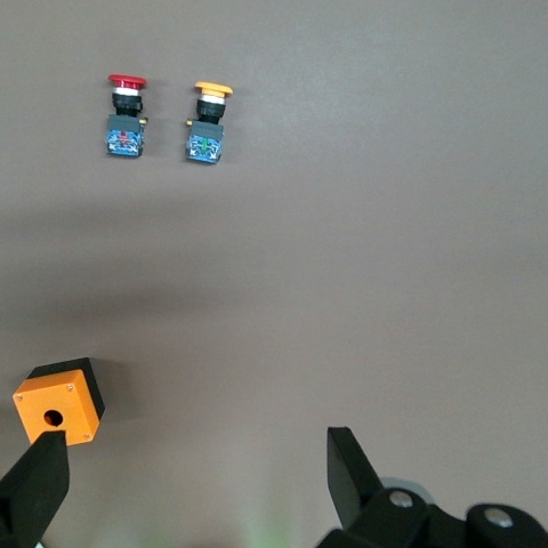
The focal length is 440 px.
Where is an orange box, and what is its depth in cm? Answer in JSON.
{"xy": [61, 402], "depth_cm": 49.1}
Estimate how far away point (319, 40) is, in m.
0.454
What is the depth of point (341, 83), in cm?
46.6
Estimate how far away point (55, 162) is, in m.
0.479
